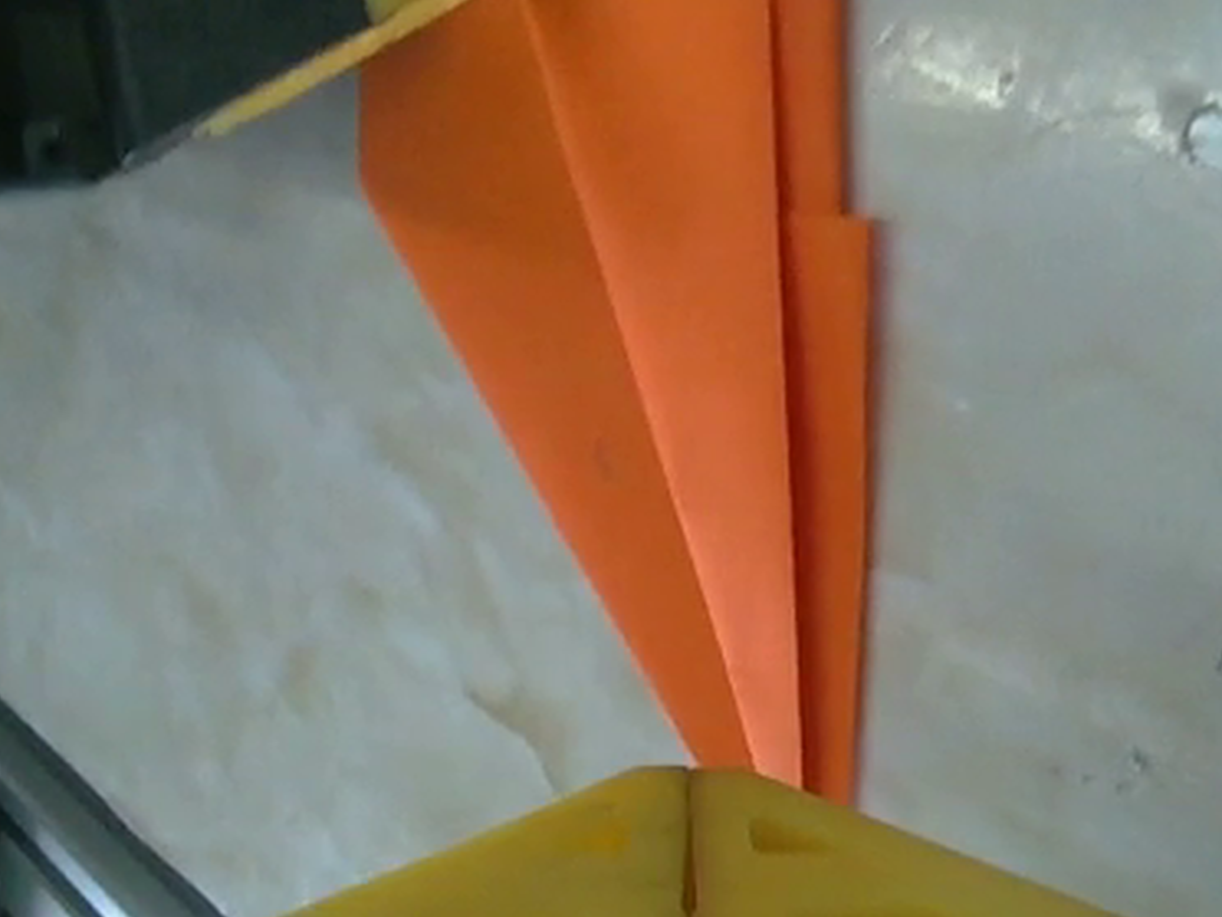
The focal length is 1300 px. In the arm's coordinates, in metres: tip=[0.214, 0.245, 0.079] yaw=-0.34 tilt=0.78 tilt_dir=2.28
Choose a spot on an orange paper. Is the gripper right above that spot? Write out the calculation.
Orange paper: at (652, 274)
Where the gripper would land: (1087, 612)
Offset right in the picture ≈ -0.062 m
Offset up in the picture ≈ 0.037 m
Picture right, in the arm's axes = (cos(yaw), sin(yaw)) = (cos(-0.34), sin(-0.34)) = (0.943, -0.333)
Picture up, in the arm's axes = (-sin(yaw), cos(yaw)) = (0.333, 0.943)
Move = offset right * picture right + offset up * picture up = -0.062 * (0.943, -0.333) + 0.037 * (0.333, 0.943) = (-0.046, 0.056) m
Target = tip + move = (0.214, 0.245) + (-0.046, 0.056) = (0.168, 0.301) m
Length of the move = sqrt((-0.046)^2 + 0.056^2) = 0.072 m
Lined up (within 0.02 m)? 0.072 >= 0.02, so no
